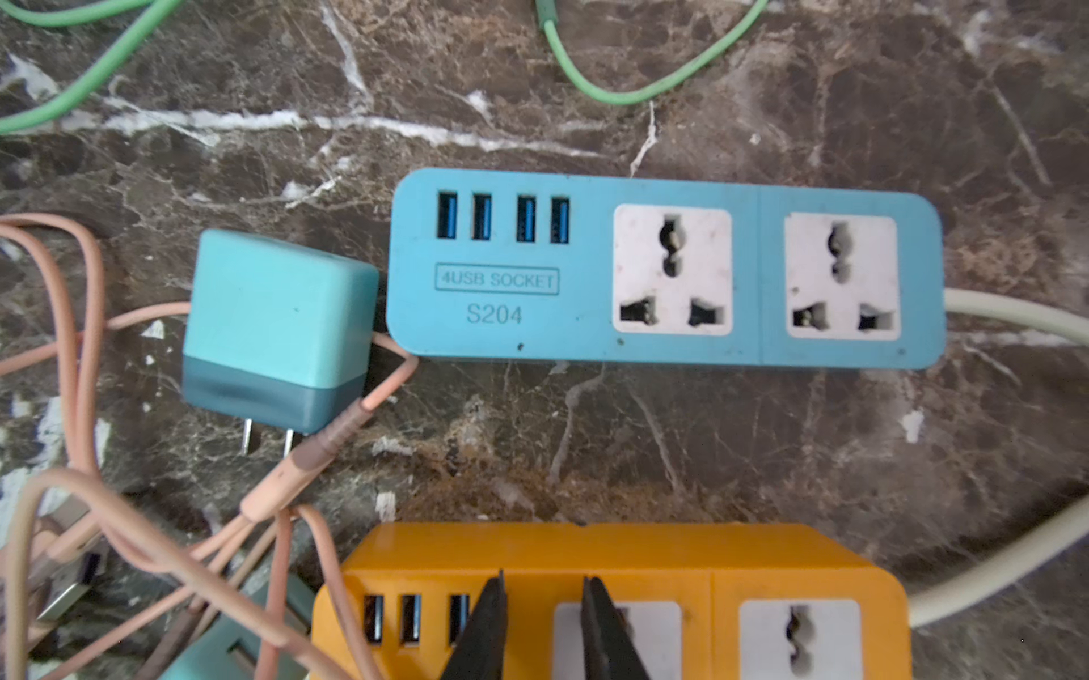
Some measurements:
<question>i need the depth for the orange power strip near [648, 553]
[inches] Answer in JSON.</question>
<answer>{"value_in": 4.3}</answer>
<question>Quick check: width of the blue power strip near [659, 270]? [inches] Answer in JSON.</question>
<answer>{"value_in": 1.9}</answer>
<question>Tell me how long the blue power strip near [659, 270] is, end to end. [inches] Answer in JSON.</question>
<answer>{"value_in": 6.2}</answer>
